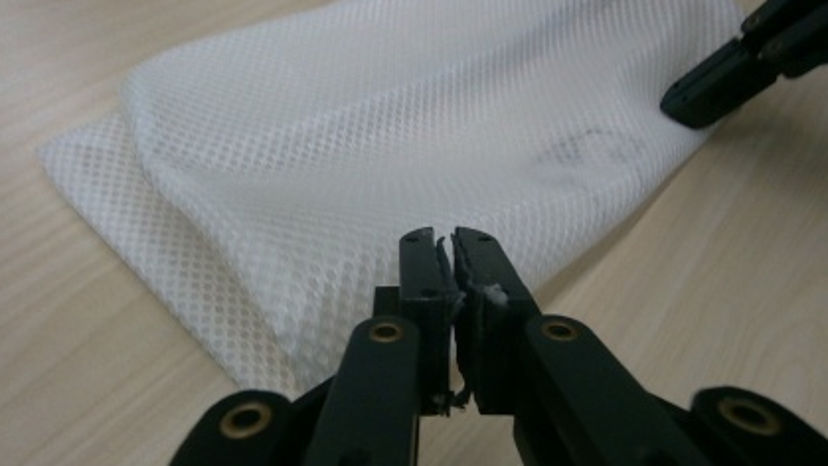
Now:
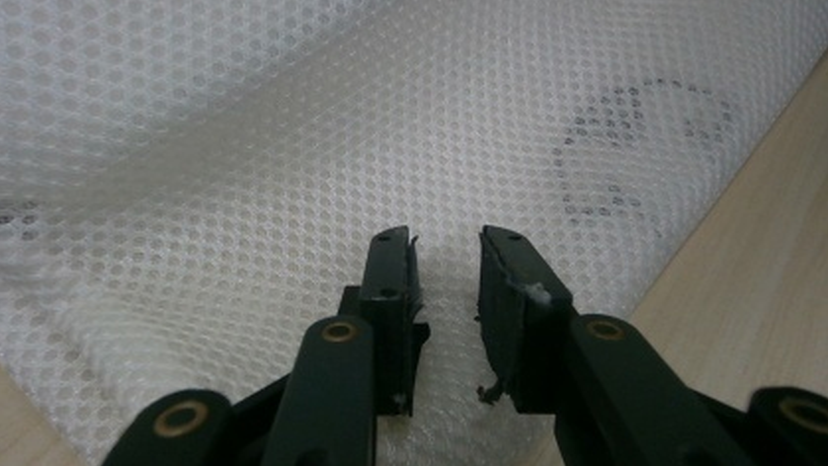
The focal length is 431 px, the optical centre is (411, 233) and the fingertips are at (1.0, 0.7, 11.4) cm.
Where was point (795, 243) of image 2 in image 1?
[699, 257]
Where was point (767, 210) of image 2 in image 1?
[683, 233]
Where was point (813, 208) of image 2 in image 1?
[716, 232]
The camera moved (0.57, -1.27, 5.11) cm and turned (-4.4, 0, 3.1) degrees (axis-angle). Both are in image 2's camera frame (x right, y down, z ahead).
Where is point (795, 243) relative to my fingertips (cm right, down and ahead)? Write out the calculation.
Same point in image 1: (699, 257)
Lens distortion: small
With the camera's turn undone = (699, 257) rotated by (4.4, 0, -3.1) degrees = (699, 208)
Disparity in x = 699 - 795 = -96 px
Pixels from centre = 699 - 411 = 288 px
Depth = (focal length * move right - pixels from centre * move ahead) / disparity = (431 * 0.57 - 288 * 5.11) / (-96) = (245.67 - 1471.68) / (-96) = -1226.01 / (-96) = 12.8 cm
Right of the camera: about 11.6 cm
Down from the camera: about 0.3 cm
From the fingertips = (right, down, depth) - fingertips = (11.6, 0.3, 12.8) - (1.0, 0.7, 11.4) = (10.6, -0.4, 1.4) cm
Would closing now pinch that exact spot? no
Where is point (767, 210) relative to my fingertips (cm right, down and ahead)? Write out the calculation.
Same point in image 1: (683, 233)
Lens distortion: small
With the camera's turn undone = (683, 233) rotated by (4.4, 0, -3.1) degrees = (683, 185)
Disparity in x = 683 - 767 = -84 px
Pixels from centre = 683 - 411 = 272 px
Depth = (focal length * move right - pixels from centre * move ahead) / disparity = (431 * 0.57 - 272 * 5.11) / (-84) = (245.67 - 1389.92) / (-84) = -1144.25 / (-84) = 13.6 cm
Right of the camera: about 11.4 cm
Down from the camera: about -0.7 cm
From the fingertips = (right, down, depth) - fingertips = (11.4, -0.7, 13.6) - (1.0, 0.7, 11.4) = (10.4, -1.4, 2.2) cm
Would closing now pinch that exact spot? no
